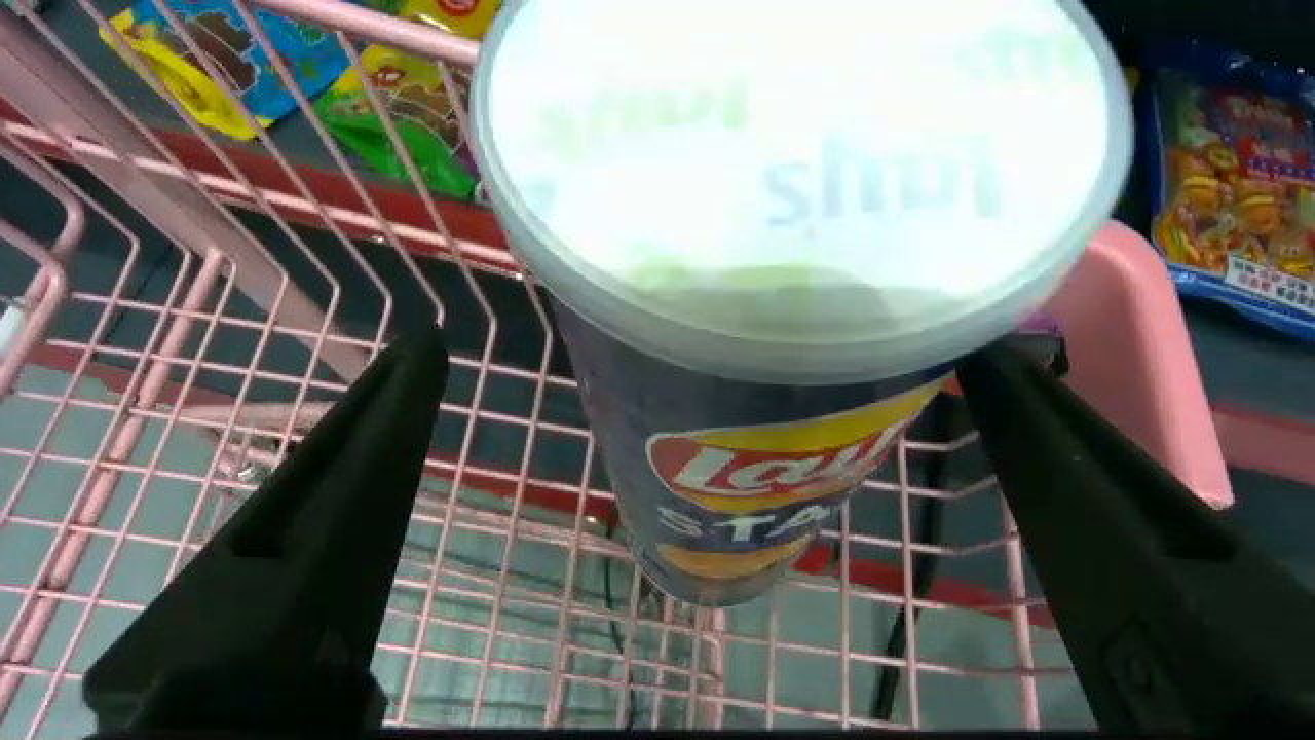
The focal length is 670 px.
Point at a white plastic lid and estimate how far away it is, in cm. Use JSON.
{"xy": [806, 183], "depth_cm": 6.8}
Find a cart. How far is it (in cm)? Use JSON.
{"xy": [227, 266], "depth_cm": 32.6}
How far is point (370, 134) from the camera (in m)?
0.400
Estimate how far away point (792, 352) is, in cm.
6.4
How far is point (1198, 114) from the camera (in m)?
0.463
